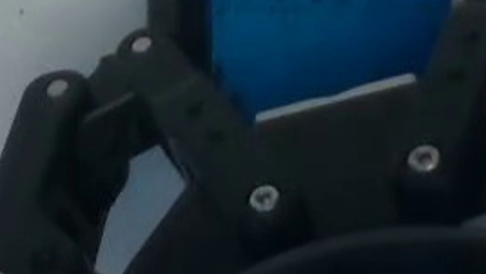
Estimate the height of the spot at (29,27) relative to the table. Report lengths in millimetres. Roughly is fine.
0
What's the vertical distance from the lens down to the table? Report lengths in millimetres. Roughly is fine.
261
